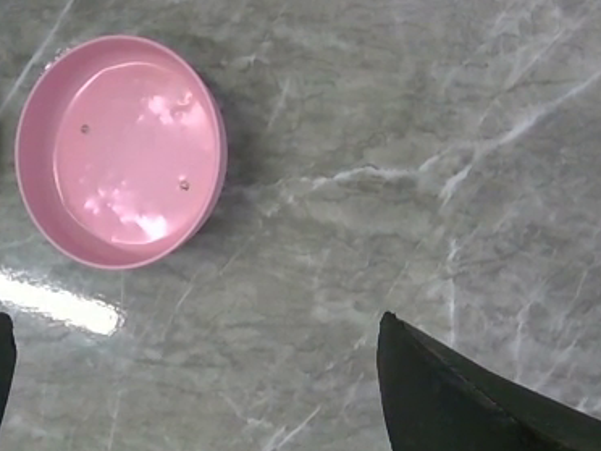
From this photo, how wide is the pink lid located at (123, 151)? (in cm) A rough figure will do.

11

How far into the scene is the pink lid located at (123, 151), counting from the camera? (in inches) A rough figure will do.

13

